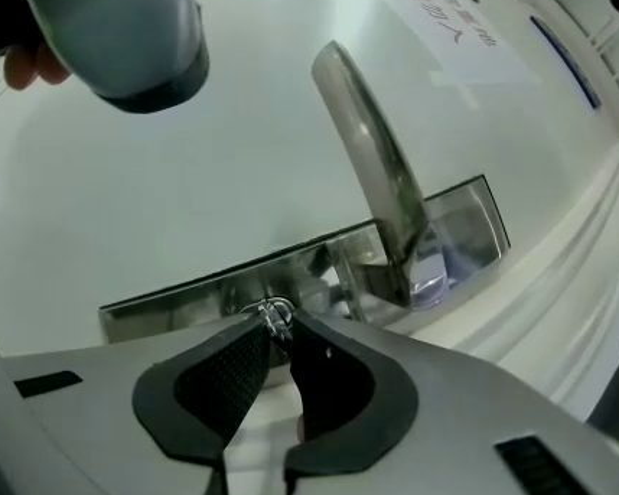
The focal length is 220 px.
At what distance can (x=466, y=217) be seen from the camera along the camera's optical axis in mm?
155

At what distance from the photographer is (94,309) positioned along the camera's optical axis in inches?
4.82

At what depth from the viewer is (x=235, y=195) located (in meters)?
0.143

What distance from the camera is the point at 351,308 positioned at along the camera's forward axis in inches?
5.24

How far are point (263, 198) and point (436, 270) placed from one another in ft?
0.365

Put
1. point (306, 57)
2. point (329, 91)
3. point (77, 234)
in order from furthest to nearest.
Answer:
point (306, 57)
point (77, 234)
point (329, 91)

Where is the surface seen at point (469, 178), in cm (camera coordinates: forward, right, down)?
(16.5, 14.1, -5.4)

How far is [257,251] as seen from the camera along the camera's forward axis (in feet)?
0.462

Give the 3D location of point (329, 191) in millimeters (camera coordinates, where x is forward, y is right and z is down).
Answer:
(150, 15, -39)

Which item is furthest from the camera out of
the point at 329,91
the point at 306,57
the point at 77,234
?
the point at 306,57

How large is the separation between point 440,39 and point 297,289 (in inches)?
13.07

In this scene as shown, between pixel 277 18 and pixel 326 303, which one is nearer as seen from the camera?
pixel 326 303

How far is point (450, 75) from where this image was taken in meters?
0.176

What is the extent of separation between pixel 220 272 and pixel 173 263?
0.113 ft

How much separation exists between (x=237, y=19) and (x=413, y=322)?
0.343 m

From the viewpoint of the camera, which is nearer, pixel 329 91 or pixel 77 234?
pixel 329 91

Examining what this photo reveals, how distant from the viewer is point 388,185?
3.29 inches

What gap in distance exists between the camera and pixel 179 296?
129 mm

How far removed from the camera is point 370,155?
0.280ft

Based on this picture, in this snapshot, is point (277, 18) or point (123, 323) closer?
point (123, 323)

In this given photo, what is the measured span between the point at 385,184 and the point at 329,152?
0.277ft

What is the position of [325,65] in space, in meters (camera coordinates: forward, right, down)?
(0.084, 0.011, -0.087)
